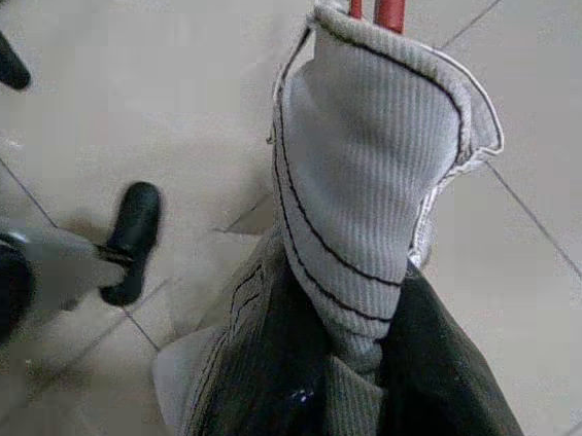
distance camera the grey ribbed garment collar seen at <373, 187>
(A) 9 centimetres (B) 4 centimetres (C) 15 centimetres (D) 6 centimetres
(D) 6 centimetres
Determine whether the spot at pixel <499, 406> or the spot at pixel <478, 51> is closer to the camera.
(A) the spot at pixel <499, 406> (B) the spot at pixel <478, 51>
(A) the spot at pixel <499, 406>
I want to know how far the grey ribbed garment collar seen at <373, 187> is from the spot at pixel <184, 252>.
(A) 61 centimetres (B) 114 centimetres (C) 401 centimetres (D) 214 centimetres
(A) 61 centimetres
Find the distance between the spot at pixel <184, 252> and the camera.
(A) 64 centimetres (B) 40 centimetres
(A) 64 centimetres
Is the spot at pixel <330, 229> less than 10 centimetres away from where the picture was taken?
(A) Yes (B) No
(A) Yes
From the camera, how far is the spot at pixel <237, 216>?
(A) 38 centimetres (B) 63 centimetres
(B) 63 centimetres
